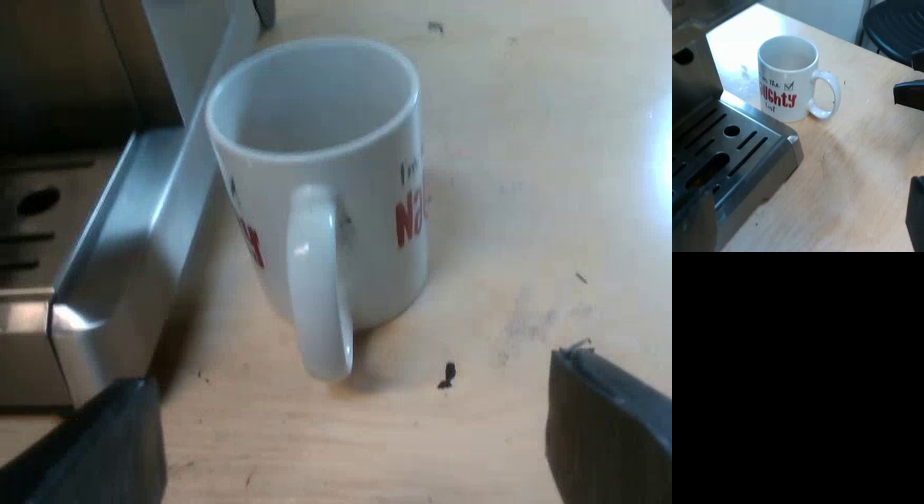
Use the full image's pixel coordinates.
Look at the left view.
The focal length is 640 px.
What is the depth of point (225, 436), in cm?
25.5
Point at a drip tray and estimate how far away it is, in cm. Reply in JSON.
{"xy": [106, 262], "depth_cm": 25.3}
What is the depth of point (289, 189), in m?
0.225
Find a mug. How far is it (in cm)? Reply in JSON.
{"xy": [325, 179], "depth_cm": 22.2}
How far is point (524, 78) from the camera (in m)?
0.409
